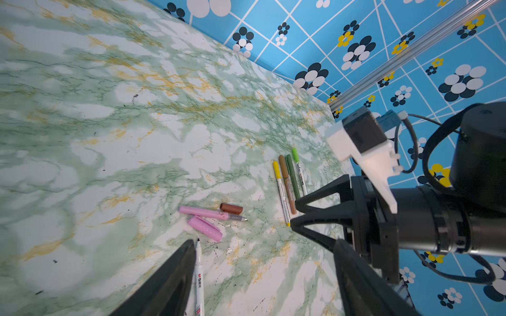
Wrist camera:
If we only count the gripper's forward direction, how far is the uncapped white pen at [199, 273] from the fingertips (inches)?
3.4 in.

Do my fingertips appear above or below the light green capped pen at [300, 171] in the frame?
Below.

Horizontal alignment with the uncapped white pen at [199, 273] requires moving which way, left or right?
Left.

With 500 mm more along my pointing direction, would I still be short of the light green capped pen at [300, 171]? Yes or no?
No.

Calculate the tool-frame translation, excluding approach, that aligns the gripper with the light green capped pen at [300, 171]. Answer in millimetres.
Right by 106 mm, then down by 193 mm.

